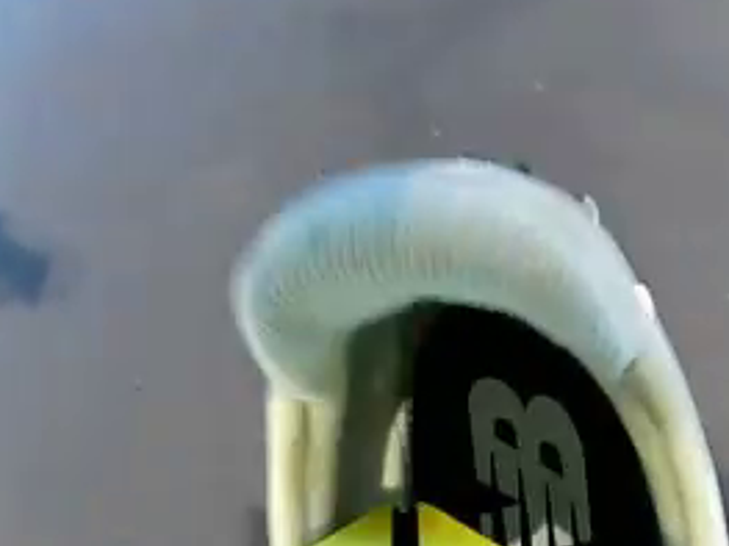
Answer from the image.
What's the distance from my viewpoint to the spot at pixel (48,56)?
255 millimetres
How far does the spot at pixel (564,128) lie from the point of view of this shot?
174 millimetres
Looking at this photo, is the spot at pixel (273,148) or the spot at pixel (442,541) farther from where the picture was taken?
The spot at pixel (273,148)
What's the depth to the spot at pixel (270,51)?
212 millimetres
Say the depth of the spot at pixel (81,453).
202 millimetres
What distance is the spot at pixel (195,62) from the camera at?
222 millimetres
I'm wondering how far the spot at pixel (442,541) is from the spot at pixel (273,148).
149 millimetres
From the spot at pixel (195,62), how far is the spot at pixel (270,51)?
34 millimetres
